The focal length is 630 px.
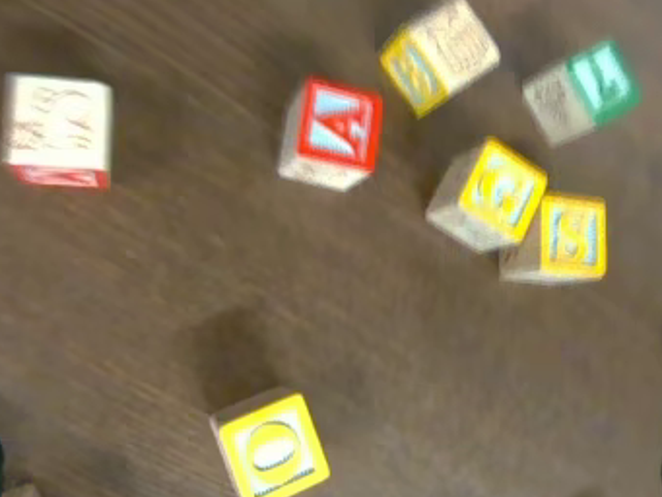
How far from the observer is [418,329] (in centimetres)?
26.5

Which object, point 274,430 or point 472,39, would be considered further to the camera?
point 472,39

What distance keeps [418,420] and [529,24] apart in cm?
19.3

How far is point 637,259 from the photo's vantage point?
0.991 ft

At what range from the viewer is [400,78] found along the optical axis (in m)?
0.271

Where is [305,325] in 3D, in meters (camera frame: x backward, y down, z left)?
(-0.251, 0.030, 0.010)

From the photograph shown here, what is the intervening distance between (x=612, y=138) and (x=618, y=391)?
11.9 cm

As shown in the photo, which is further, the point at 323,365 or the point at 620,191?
the point at 620,191

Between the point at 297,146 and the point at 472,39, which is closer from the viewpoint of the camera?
the point at 297,146

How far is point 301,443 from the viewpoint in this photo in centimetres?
21.4

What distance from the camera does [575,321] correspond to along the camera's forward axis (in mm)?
287

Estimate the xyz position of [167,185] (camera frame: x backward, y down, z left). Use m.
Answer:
(-0.243, -0.024, 0.063)

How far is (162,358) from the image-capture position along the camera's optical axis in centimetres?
23.4

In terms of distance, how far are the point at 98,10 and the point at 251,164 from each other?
8.5 cm

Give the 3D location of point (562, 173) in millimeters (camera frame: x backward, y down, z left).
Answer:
(-296, -35, -108)

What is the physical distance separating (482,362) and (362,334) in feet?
0.182

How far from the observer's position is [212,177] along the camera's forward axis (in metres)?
0.249

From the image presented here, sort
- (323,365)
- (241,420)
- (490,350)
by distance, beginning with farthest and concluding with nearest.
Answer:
(490,350)
(323,365)
(241,420)

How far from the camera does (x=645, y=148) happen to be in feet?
1.026

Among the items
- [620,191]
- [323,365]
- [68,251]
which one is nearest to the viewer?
[68,251]

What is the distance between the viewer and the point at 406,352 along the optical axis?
0.262 m

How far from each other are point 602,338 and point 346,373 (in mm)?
124

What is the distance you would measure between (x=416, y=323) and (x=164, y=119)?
132 mm
